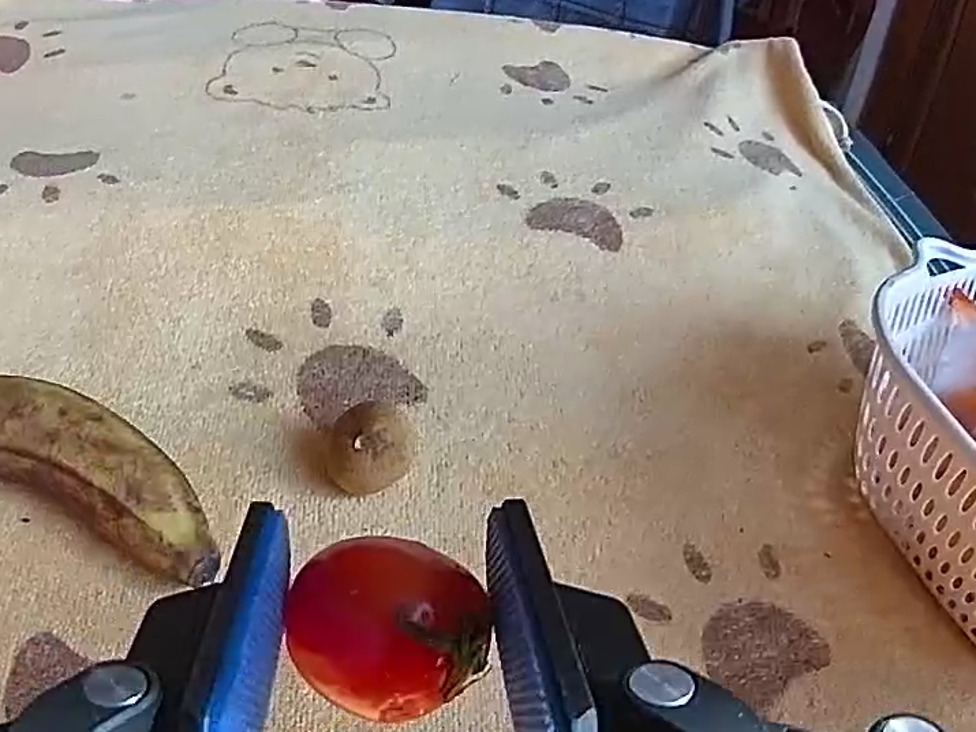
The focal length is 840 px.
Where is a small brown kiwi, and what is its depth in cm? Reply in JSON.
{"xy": [376, 443], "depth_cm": 24.1}
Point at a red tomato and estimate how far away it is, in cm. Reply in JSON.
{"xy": [391, 634], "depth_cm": 11.1}
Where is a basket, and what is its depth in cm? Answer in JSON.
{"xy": [967, 529], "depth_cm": 20.1}
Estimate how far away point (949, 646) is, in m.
0.218
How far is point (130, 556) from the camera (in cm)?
21.5
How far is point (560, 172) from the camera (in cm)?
40.8
